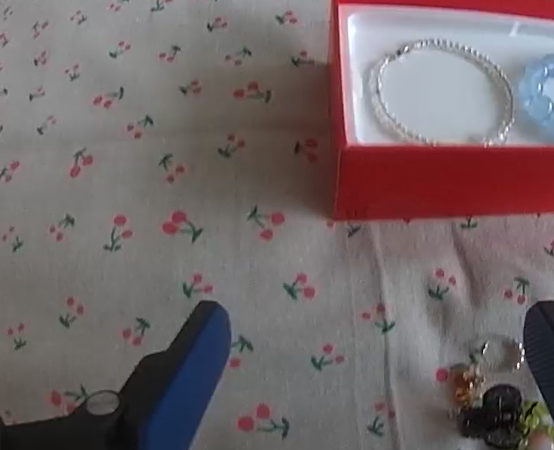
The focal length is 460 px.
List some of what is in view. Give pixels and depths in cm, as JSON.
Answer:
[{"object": "red box", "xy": [500, 175], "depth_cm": 15.8}]

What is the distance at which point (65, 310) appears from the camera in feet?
0.60

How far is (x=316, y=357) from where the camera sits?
16.9 cm

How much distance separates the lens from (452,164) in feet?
0.50

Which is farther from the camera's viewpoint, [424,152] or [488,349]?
[488,349]

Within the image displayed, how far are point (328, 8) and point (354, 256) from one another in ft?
0.49

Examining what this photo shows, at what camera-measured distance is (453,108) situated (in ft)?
0.58

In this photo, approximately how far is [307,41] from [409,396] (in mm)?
182

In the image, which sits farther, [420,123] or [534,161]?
[420,123]

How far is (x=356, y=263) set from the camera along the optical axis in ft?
0.61

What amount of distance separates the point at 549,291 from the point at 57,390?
211 mm

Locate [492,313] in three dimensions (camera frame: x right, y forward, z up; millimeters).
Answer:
(86, 172, -38)

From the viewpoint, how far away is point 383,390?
0.16m

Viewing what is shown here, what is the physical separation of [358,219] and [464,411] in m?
0.09

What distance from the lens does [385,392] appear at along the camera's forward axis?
163 millimetres

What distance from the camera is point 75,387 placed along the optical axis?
0.17 m

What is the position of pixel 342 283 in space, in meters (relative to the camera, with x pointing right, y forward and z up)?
(0.026, 0.181, -0.023)

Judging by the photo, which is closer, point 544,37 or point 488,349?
point 488,349
